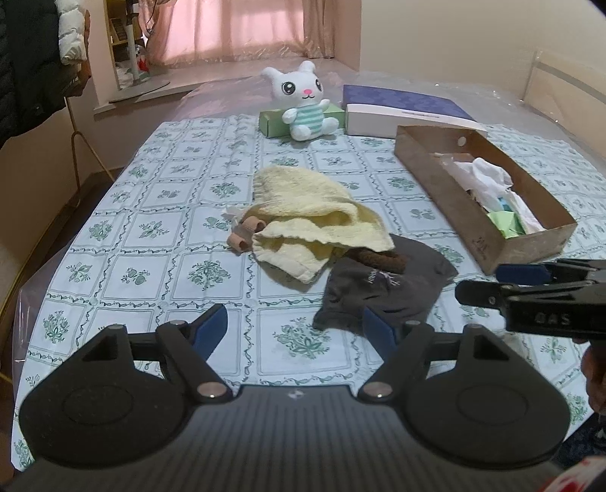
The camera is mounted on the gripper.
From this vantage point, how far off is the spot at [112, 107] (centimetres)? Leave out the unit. 119.0
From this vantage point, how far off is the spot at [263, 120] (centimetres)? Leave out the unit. 60.0
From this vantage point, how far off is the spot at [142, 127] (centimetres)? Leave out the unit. 129.6
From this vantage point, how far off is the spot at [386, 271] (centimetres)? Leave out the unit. 27.6
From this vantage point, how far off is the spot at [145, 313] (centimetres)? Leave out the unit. 27.2
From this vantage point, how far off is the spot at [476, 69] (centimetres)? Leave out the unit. 116.6
